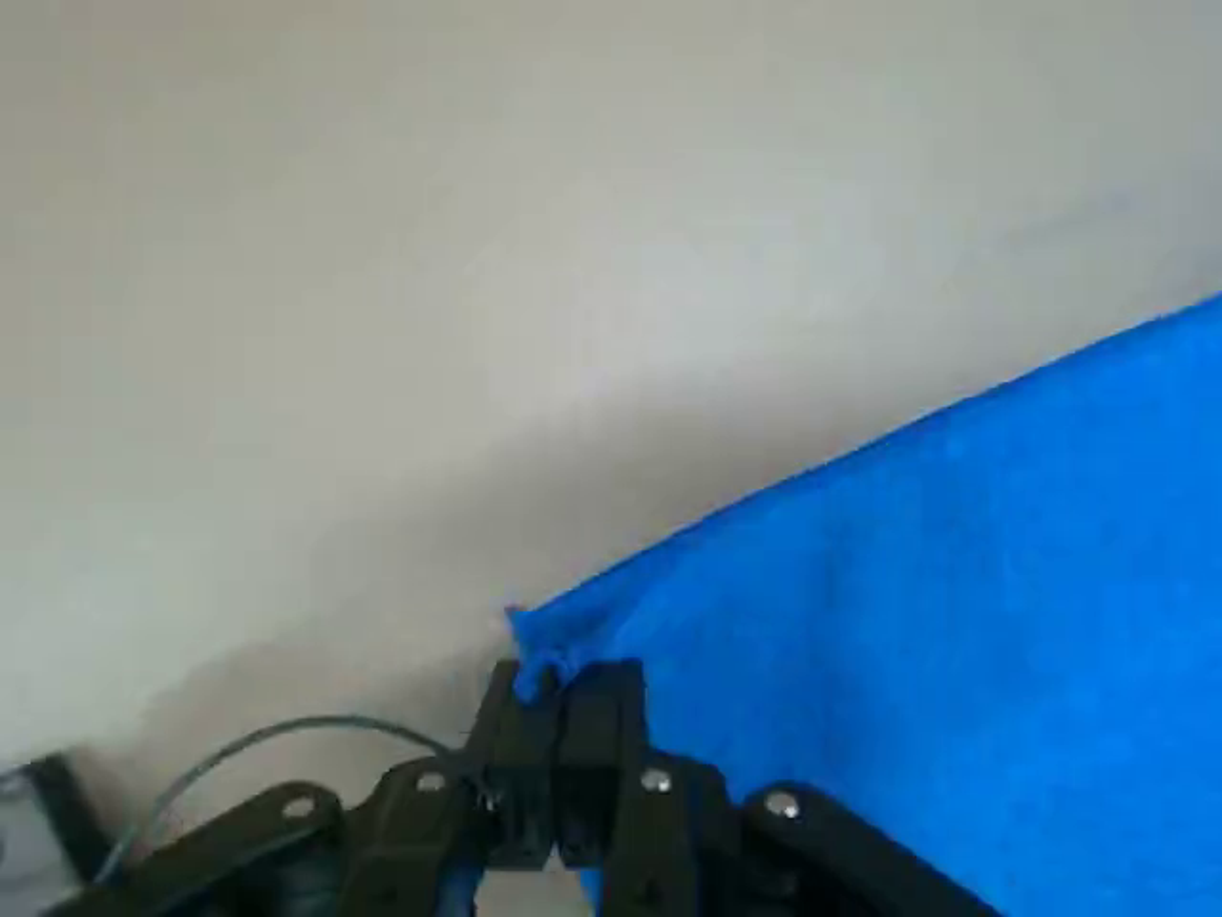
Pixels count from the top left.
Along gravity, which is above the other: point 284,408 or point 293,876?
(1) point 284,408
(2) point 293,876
(2) point 293,876
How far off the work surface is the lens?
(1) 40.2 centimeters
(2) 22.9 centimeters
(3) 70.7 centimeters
(2) 22.9 centimeters
